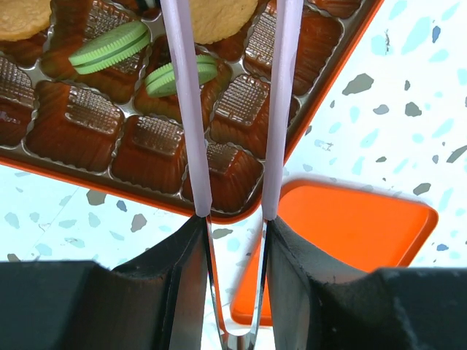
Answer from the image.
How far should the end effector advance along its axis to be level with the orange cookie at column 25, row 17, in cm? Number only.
6.3
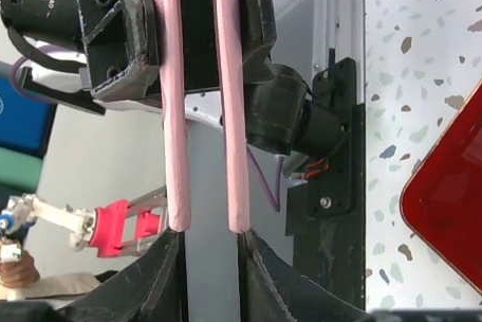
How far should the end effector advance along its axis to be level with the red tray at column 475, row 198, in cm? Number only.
13.0
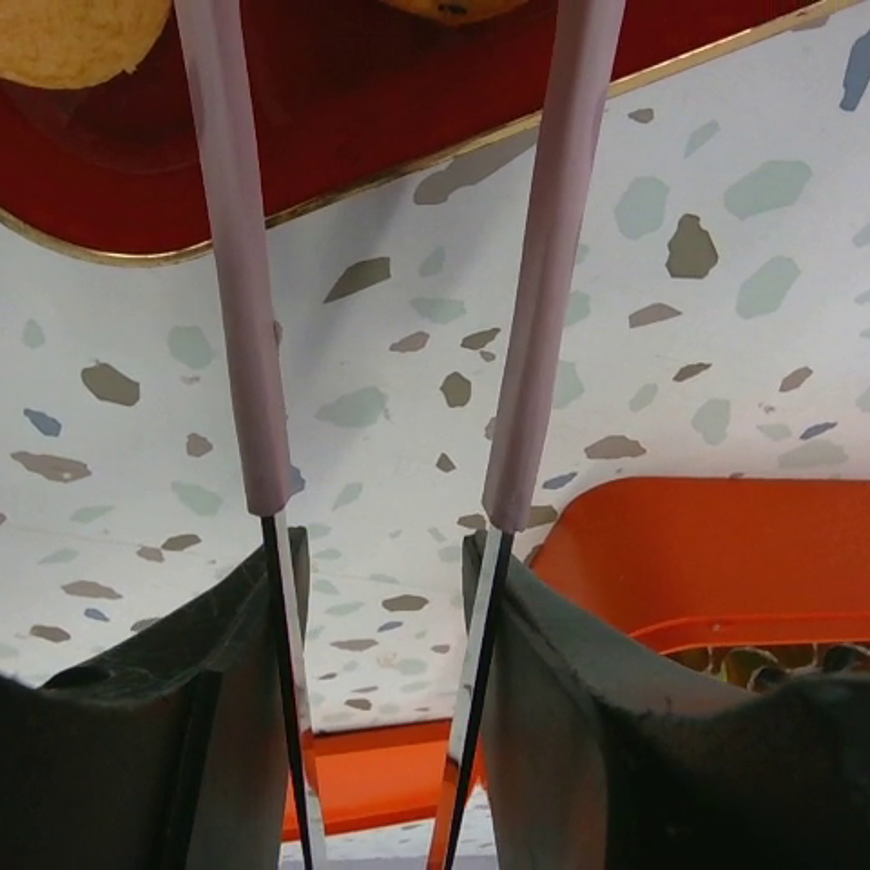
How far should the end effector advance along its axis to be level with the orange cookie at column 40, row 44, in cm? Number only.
3.6
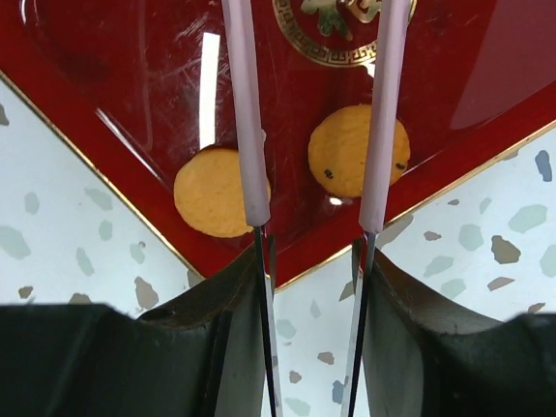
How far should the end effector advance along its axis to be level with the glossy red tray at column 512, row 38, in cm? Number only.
6.4
